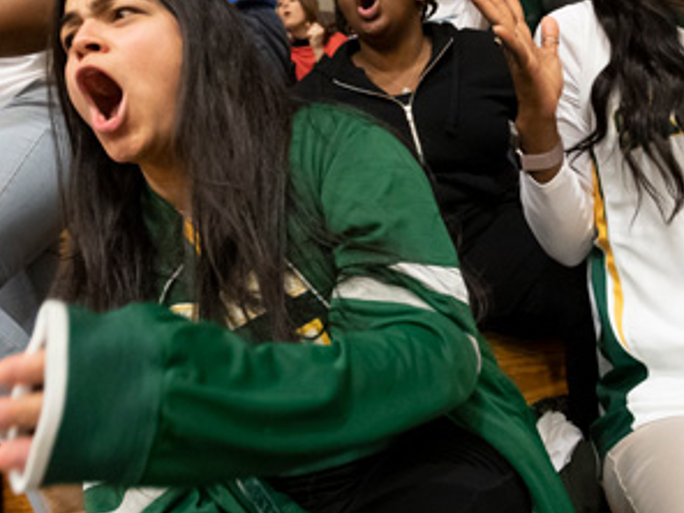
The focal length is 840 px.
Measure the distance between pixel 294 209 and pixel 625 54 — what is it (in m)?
0.64

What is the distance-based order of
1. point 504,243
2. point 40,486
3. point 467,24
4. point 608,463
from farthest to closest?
point 467,24, point 504,243, point 608,463, point 40,486

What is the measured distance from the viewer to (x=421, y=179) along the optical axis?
1.07 metres

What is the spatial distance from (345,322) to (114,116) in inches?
16.6

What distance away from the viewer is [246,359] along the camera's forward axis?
75 cm

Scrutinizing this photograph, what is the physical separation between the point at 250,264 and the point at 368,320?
0.17 metres

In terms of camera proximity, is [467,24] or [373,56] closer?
[373,56]

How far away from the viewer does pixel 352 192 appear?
1.02 meters

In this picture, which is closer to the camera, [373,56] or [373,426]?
[373,426]

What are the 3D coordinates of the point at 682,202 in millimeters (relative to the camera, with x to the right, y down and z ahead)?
(504, -81, 1226)

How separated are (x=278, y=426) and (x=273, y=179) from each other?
39 cm

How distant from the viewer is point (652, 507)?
1.03m

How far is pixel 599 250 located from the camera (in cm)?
134

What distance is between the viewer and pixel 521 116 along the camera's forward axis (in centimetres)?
125

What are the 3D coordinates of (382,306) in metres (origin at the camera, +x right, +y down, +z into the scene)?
(0.05, 0.05, 0.94)

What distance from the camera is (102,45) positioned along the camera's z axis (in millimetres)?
1107

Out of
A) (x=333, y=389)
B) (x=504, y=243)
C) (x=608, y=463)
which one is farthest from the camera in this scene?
(x=504, y=243)

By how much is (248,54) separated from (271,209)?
0.88 feet

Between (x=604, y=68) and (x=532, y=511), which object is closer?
(x=532, y=511)

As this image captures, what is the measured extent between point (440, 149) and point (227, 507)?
3.87 ft

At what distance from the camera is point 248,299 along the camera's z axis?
3.38 feet

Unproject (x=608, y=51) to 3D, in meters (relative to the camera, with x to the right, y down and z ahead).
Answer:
(0.45, -0.34, 1.37)

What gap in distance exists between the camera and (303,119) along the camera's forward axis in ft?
3.76
